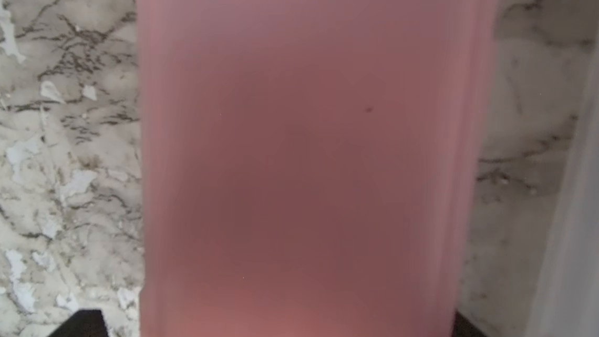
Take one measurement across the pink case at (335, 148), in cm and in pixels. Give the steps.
True size ≈ 9.0 cm
Opposite edges: (142, 148), (477, 148)
Apparent size = 477 − 142 = 335 px
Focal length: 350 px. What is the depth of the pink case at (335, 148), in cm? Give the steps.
Depth = focal length × true size / apparent size = 350 × 9.0 / 335 = 9.4 cm
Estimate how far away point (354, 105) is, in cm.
8.8
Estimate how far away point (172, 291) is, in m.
0.110
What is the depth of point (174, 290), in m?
0.110
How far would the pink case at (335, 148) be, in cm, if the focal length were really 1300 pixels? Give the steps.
Depth = focal length × true size / apparent size = 1300 × 9.0 / 335 = 34.9 cm
